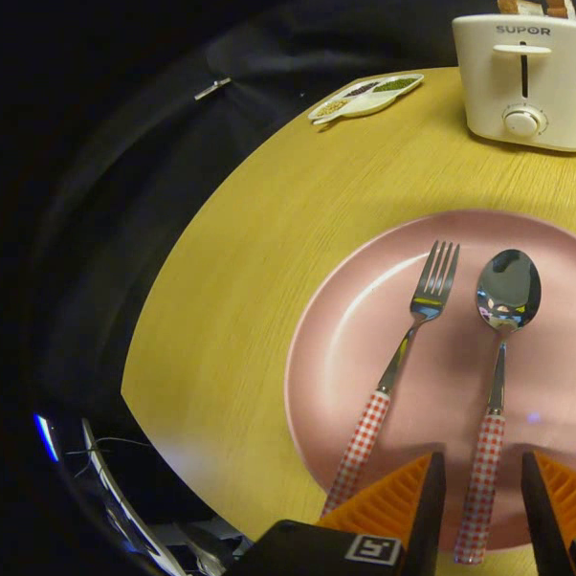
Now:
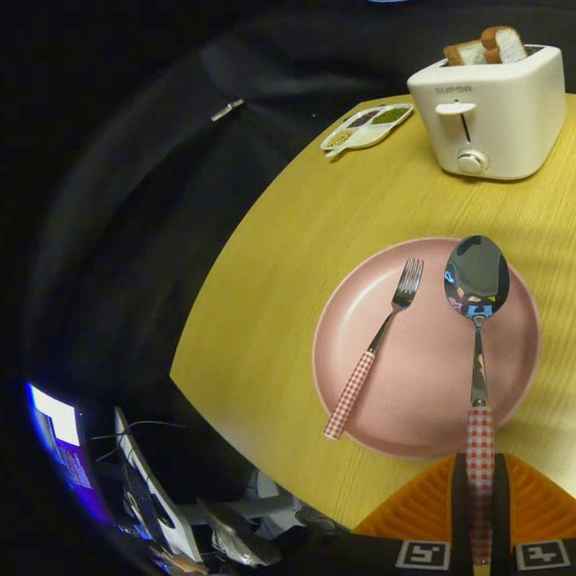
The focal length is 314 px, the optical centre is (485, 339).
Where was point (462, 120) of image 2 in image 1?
[523, 68]
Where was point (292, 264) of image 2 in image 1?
[262, 251]
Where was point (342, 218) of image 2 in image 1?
[332, 190]
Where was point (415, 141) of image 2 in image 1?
[429, 107]
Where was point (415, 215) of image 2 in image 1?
[439, 186]
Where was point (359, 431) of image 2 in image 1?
hidden
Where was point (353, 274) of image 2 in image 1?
[353, 259]
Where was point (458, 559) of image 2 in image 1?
on the gripper
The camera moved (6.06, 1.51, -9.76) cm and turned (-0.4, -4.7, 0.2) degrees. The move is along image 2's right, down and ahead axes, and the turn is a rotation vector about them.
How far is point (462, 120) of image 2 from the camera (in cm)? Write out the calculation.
Match in image 1: (523, 68)
Lens distortion: too large to triangulate
Depth ≈ 22.9 cm
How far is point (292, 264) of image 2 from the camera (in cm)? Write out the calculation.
Match in image 1: (262, 251)
Lens distortion: too large to triangulate
Depth ≈ 34.6 cm
